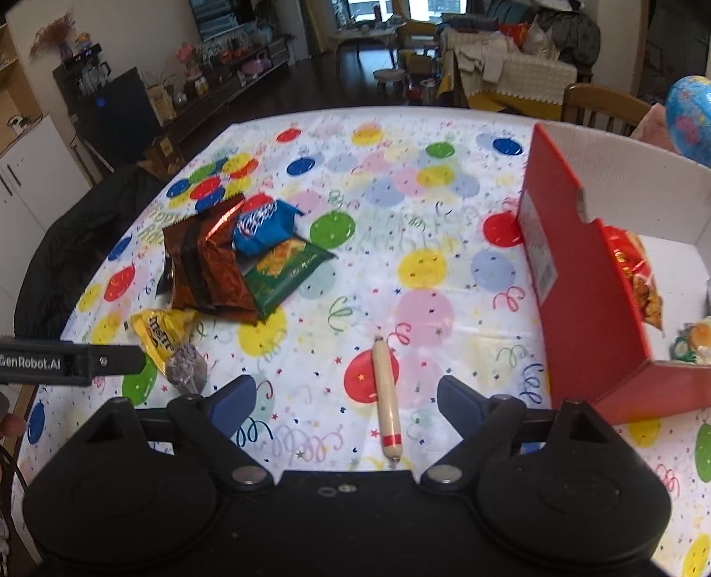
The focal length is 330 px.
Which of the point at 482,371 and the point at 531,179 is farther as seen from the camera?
the point at 531,179

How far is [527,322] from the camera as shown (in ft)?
0.75

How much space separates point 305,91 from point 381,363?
3.25 meters

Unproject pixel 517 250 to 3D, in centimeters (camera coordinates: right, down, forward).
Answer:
(15.3, -4.8, 27.2)

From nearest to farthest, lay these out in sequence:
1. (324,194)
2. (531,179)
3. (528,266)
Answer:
(531,179)
(528,266)
(324,194)

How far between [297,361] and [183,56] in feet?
10.95

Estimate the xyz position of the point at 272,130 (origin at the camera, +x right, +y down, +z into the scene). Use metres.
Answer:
(-0.129, -0.293, 0.499)

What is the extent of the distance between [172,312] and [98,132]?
2.22 meters

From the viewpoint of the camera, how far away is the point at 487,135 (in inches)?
15.86

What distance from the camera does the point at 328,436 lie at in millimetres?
207

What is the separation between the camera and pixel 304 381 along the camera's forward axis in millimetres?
232

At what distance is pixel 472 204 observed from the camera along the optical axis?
1.038ft

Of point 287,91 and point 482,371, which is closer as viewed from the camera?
point 482,371

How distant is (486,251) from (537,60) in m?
1.83

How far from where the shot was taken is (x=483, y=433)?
0.07m

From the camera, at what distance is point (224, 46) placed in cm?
258.0

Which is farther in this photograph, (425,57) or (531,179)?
(425,57)

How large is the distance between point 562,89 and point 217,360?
2062 mm

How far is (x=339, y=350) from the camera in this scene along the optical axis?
243 millimetres

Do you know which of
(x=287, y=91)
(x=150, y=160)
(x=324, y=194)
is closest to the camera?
(x=324, y=194)

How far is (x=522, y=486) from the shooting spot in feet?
0.16

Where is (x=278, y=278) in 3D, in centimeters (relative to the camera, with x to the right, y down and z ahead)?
(-6.0, -2.1, 27.8)

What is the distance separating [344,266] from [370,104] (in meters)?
2.53
